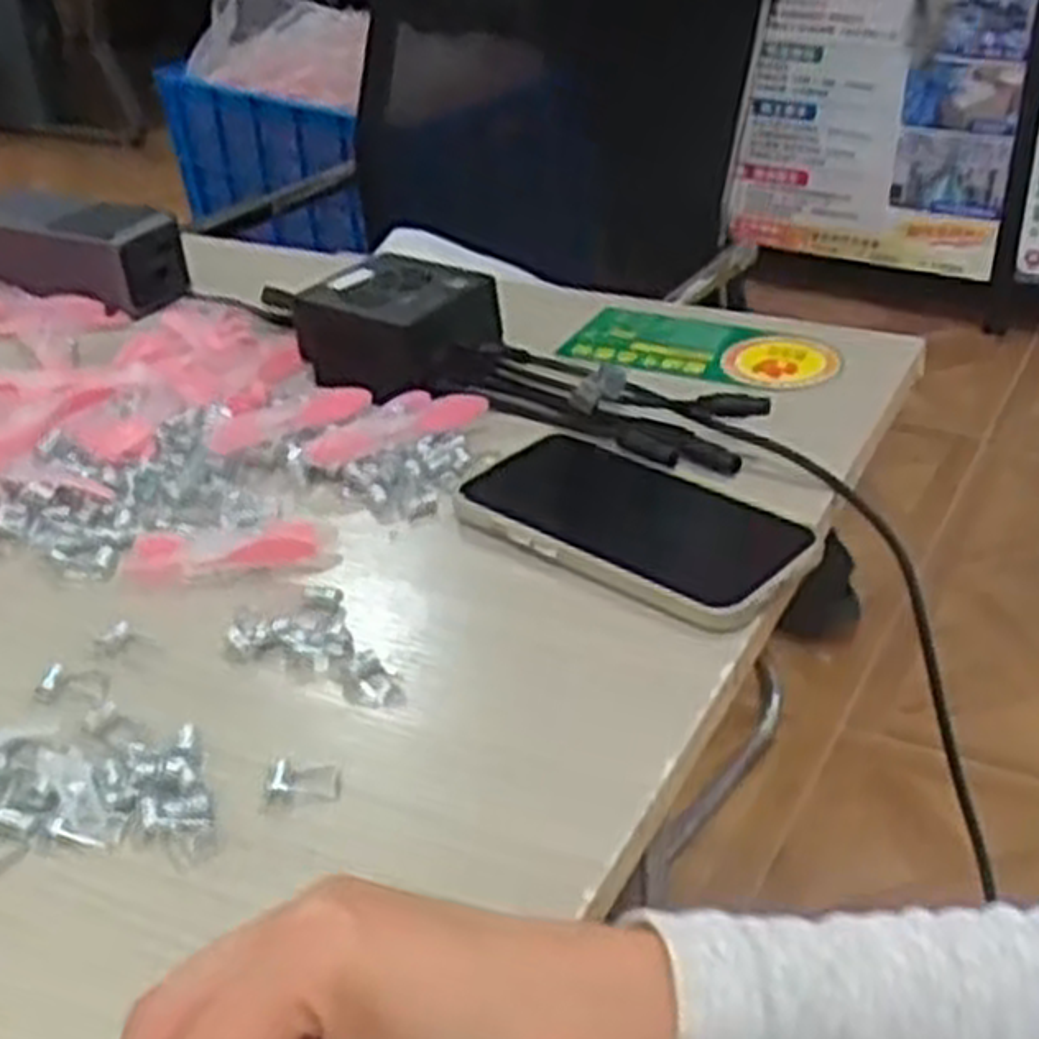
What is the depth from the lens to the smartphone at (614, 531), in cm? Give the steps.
Edge pixels: (481, 471), (777, 590)
Physical span parallel to the image plane ≈ 12.9 cm
Span in pixels = √((777 - 481)² + (590 - 471)²) = 319 px
Focal length ≈ 1320 px
Distance = focal length × physical span / span in pixels = 1320 × 12.9 / 319 = 53.4 cm
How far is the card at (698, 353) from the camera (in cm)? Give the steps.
Edge pixels: (579, 331), (839, 372)
Physical span parallel to the image plane ≈ 13.8 cm
Span in pixels = √((839 - 579)² + (372 - 331)²) = 263 px
Distance = focal length × physical span / span in pixels = 1320 × 13.8 / 263 = 69.3 cm
